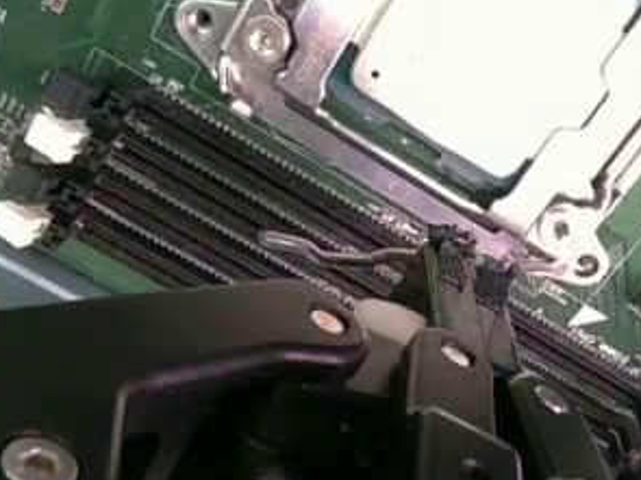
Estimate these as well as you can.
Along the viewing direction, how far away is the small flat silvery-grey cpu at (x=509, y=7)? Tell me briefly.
That's 0.159 meters.
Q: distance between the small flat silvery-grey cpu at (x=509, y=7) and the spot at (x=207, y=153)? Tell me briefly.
I get 0.065 meters.
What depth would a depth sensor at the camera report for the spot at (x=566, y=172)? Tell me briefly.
Its depth is about 0.170 meters.
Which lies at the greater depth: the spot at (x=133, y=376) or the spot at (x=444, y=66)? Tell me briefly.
The spot at (x=444, y=66).
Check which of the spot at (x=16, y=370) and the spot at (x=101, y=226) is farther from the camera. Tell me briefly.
The more distant is the spot at (x=101, y=226).
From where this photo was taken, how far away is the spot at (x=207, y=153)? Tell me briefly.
The depth is 0.179 meters.
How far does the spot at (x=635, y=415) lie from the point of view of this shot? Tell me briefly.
About 0.194 meters.
